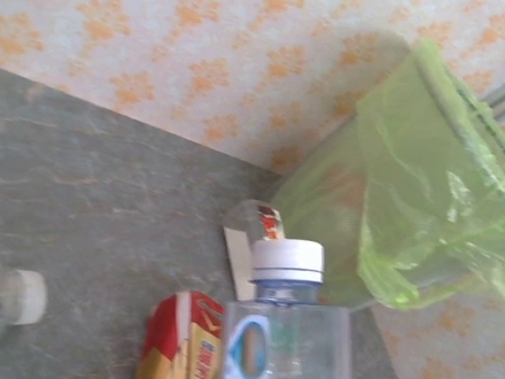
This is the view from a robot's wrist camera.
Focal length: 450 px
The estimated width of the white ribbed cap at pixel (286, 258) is 1.7 cm.
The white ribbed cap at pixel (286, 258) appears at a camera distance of 19.6 cm.
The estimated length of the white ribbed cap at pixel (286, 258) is 3.1 cm.
